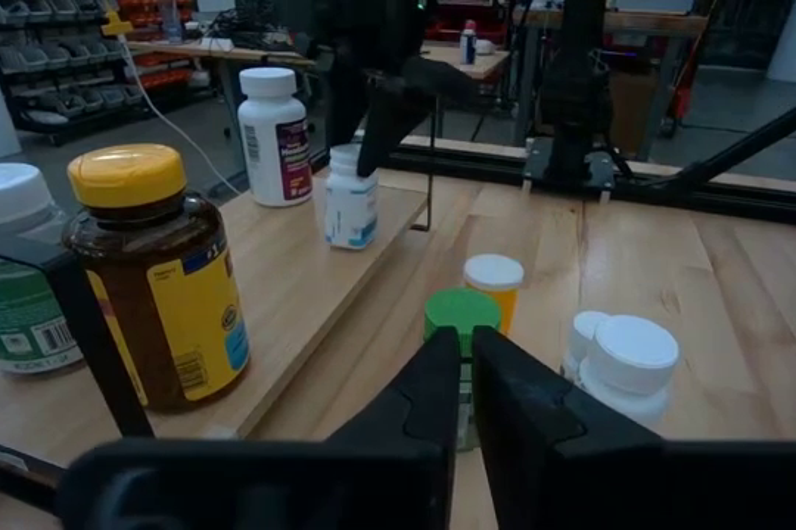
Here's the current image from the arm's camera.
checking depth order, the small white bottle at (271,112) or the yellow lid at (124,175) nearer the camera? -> The yellow lid sits closer.
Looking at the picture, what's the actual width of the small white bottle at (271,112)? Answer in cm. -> It's about 6.4 centimeters across.
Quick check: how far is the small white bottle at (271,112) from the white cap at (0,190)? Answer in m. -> I'd say 0.245 meters.
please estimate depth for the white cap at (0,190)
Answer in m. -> It's about 0.239 meters away.
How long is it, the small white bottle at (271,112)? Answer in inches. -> around 5.2 inches
